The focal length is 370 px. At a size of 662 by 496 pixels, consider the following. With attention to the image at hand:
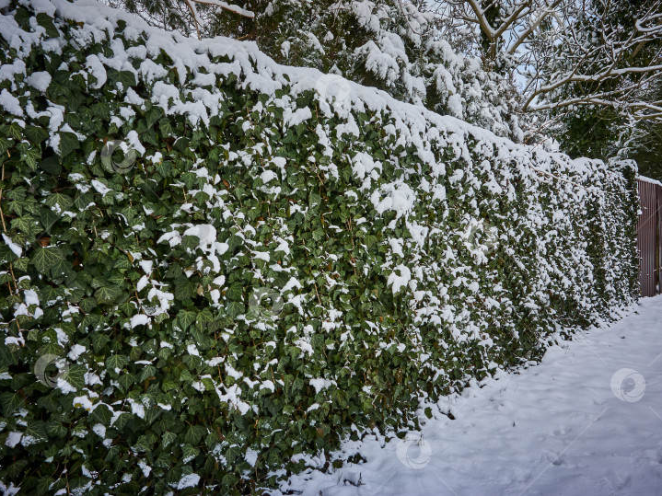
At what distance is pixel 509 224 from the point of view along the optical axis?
4.36 m

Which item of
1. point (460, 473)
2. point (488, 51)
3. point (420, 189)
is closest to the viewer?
point (460, 473)

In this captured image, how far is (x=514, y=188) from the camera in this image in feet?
14.6

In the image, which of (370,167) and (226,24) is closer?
(370,167)

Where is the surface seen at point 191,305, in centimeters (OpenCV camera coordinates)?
(-74, 30, 193)

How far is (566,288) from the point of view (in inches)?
214

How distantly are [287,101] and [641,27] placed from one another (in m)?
10.2

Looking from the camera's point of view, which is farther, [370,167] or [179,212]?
[370,167]

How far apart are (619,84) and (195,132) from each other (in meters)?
11.2

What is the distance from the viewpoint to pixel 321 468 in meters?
2.46

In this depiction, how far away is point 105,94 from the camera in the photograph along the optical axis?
1.71 m

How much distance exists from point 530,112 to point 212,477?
10980mm

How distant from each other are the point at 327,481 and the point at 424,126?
2807 mm

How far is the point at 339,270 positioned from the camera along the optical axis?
8.65ft

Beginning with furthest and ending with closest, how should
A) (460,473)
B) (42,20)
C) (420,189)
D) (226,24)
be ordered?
(226,24), (420,189), (460,473), (42,20)

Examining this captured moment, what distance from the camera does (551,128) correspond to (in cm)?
1227

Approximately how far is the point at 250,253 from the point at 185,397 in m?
0.84

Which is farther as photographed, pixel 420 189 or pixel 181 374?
pixel 420 189

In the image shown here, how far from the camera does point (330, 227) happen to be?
2.59m

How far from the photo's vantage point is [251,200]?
2.18m

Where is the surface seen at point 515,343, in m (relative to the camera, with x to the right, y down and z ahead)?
(2.16, 1.13, 4.44)

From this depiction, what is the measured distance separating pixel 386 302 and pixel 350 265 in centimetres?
47

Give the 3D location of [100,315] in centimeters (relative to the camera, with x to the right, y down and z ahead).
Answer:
(-107, 31, 168)
